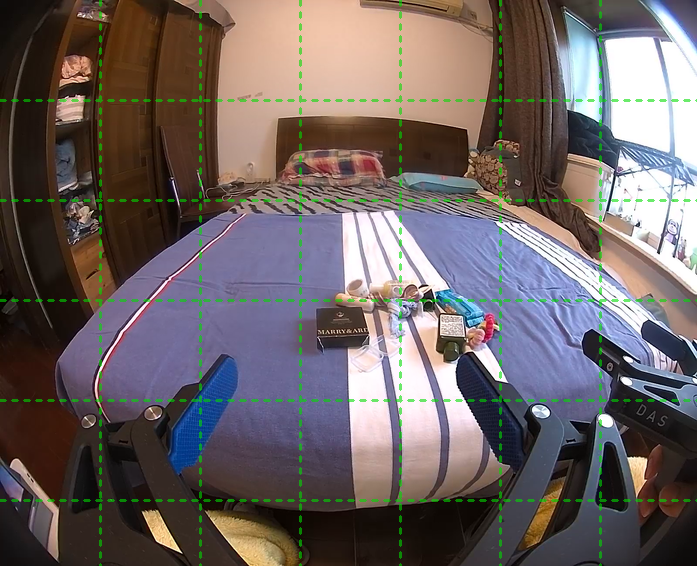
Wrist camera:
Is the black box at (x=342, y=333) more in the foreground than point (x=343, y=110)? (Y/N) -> Y
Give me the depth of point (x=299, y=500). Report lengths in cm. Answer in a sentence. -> Point (x=299, y=500) lies at roughly 24.1 cm from the camera.
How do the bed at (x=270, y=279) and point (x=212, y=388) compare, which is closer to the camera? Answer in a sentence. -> Of the bed at (x=270, y=279) and point (x=212, y=388), the one in front from the camera's view is point (x=212, y=388).
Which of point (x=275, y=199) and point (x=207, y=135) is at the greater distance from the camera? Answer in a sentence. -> Comparing point (x=207, y=135) and point (x=275, y=199), the more distant object is point (x=207, y=135).
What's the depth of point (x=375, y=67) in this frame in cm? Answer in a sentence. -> Along the camera's viewing axis, point (x=375, y=67) is 157.1 cm out.
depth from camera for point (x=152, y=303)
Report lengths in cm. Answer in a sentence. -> From the viewpoint of this photo, point (x=152, y=303) is 41.3 cm away.
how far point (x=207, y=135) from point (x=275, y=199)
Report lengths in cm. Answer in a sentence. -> Going straight from point (x=207, y=135) to point (x=275, y=199) covers 115.3 cm.
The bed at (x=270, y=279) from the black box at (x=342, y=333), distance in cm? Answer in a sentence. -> distance from the bed at (x=270, y=279) to the black box at (x=342, y=333) is roughly 23.8 cm
